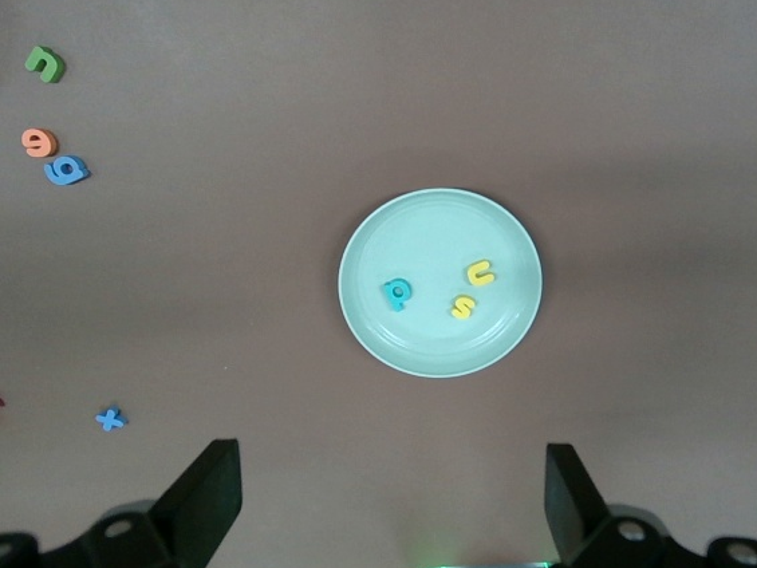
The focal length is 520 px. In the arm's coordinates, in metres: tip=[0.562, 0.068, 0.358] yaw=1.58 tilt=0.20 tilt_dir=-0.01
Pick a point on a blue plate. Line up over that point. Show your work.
Blue plate: at (424, 237)
Where the gripper would land: (417, 215)
Error right in the image: about 0.006 m
Error up in the image: about -0.022 m
Image right, in the arm's axes = (cos(yaw), sin(yaw)) = (cos(1.58), sin(1.58)) = (-0.009, 1.000)
Image up, in the arm's axes = (-sin(yaw), cos(yaw)) = (-1.000, -0.009)
Move = error right * image right + error up * image up = 0.006 * (-0.009, 1.000) + (-0.022) * (-1.000, -0.009) = (0.022, 0.006) m
Goal = tip + move = (0.562, 0.068) + (0.022, 0.006) = (0.584, 0.074) m
Distance to move = sqrt(0.022^2 + 0.006^2) = 0.023 m
Already lined up (within 0.02 m)? 0.023 >= 0.02, so no
